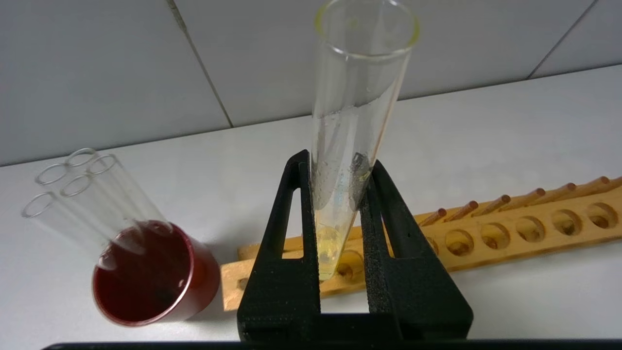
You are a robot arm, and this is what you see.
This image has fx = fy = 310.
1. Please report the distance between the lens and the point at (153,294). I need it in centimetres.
29.2 centimetres
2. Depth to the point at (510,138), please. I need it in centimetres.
38.0 centimetres
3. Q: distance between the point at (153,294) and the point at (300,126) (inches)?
9.8 inches
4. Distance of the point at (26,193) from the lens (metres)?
0.393 metres
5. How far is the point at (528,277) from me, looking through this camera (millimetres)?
316 millimetres
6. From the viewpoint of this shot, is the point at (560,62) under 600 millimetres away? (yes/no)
yes
